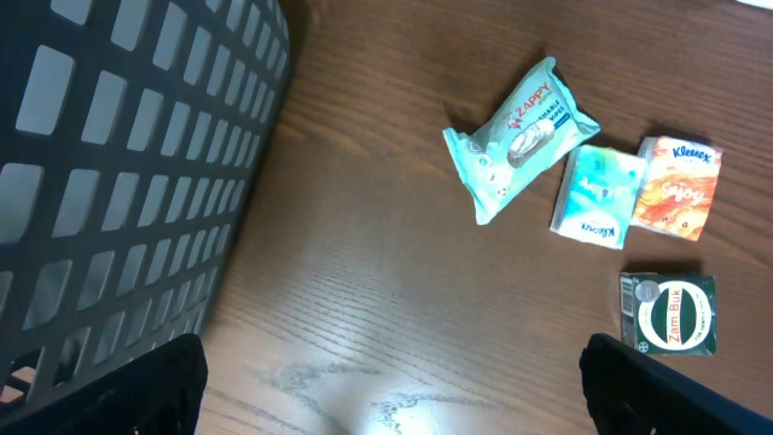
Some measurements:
the move, not forward, that aims the claw at the teal wipes pack seen at column 538, row 127? Roughly is fine. Answer: right: 11 centimeters; up: 0 centimeters
Say the depth of the teal wipes pack seen at column 538, row 127. Roughly is fine. Answer: about 30 centimeters
